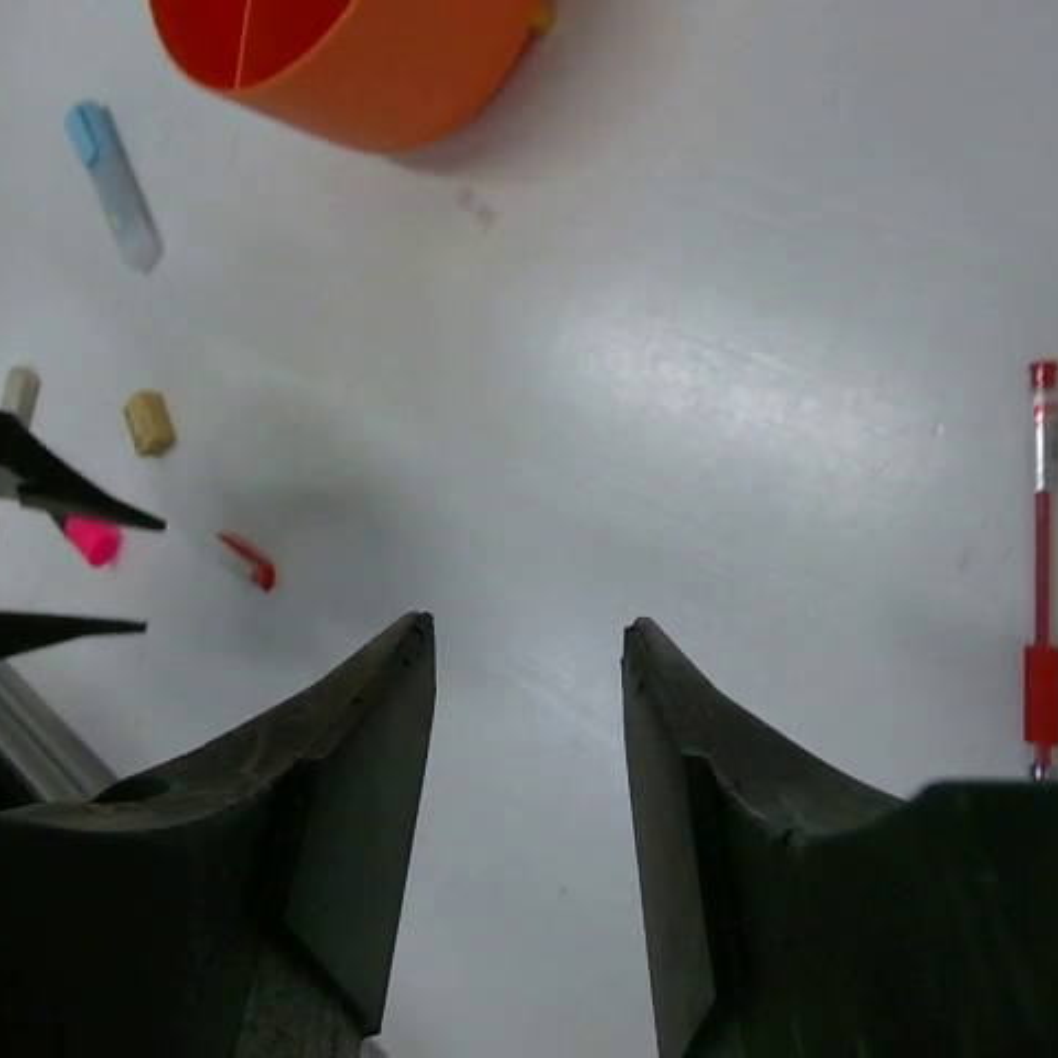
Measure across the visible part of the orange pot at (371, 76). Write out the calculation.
Physical size ≈ 12.3 cm
Edges: (188, 76), (505, 76)
Size in pixels = 505 − 188 = 317 px
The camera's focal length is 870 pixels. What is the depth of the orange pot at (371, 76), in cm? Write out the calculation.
Distance from the camera = focal length × physical size ÷ size in pixels = 870 × 12.3 ÷ 317 = 33.8 cm
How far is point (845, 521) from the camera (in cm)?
28.9
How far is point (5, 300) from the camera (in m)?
0.598
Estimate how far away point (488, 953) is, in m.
0.378
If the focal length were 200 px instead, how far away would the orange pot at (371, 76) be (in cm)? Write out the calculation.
Distance from the camera = focal length × physical size ÷ size in pixels = 200 × 12.3 ÷ 317 = 7.8 cm
